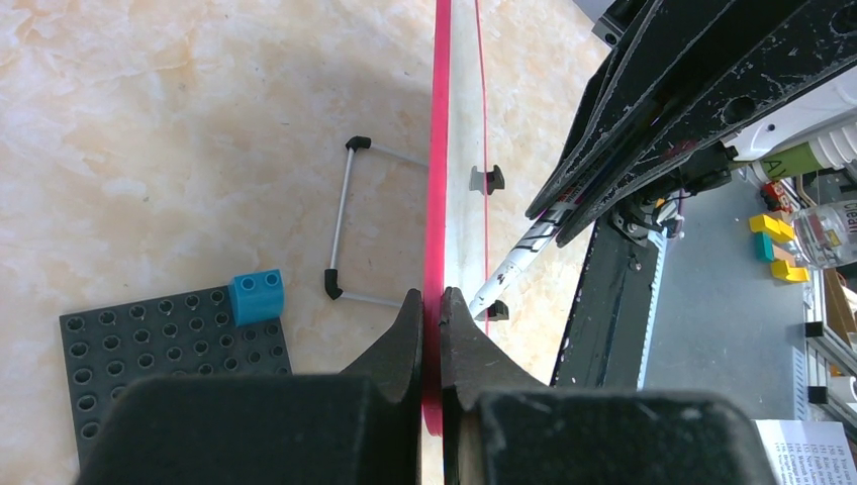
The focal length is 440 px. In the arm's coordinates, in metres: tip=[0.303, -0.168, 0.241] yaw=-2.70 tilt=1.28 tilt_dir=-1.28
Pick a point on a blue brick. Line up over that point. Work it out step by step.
Blue brick: at (257, 295)
Spot straight below the gripper: (301, 360)
Gap right in the picture ~ -0.042 m
Gap up in the picture ~ 0.038 m
Picture right, in the arm's axes = (cos(yaw), sin(yaw)) = (cos(-2.70), sin(-2.70)) = (-0.904, -0.427)
Picture up, in the arm's axes = (-sin(yaw), cos(yaw)) = (0.427, -0.904)
Move = gap right * picture right + gap up * picture up = -0.042 * (-0.904, -0.427) + 0.038 * (0.427, -0.904) = (0.054, -0.016) m
Goal = tip + move = (0.303, -0.168) + (0.054, -0.016) = (0.357, -0.184) m
Length of the move = sqrt(0.054**2 + (-0.016)**2) = 0.056 m
Already lined up (within 0.02 m)? 0.056 >= 0.02, so no
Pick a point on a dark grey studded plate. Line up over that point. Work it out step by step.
Dark grey studded plate: at (171, 335)
Spot straight below the gripper: (301, 360)
Gap right in the picture ~ -0.090 m
Gap up in the picture ~ 0.009 m
Picture right, in the arm's axes = (cos(yaw), sin(yaw)) = (cos(-2.70), sin(-2.70)) = (-0.904, -0.427)
Picture up, in the arm's axes = (-sin(yaw), cos(yaw)) = (0.427, -0.904)
Move = gap right * picture right + gap up * picture up = -0.090 * (-0.904, -0.427) + 0.009 * (0.427, -0.904) = (0.085, 0.030) m
Goal = tip + move = (0.303, -0.168) + (0.085, 0.030) = (0.388, -0.138) m
Length of the move = sqrt(0.085**2 + 0.030**2) = 0.090 m
Already lined up (within 0.02 m)? 0.090 >= 0.02, so no
